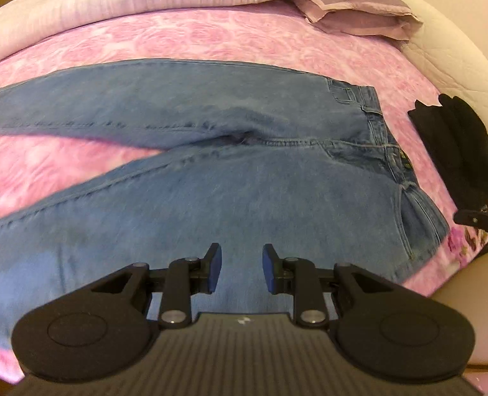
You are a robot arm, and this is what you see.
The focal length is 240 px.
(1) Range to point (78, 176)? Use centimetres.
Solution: 25.9 centimetres
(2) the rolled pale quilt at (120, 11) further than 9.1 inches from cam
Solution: yes
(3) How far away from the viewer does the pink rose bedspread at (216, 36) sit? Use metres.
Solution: 0.459 metres
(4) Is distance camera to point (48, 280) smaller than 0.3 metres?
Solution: yes
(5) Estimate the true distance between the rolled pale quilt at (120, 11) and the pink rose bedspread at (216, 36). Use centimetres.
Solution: 31.4 centimetres
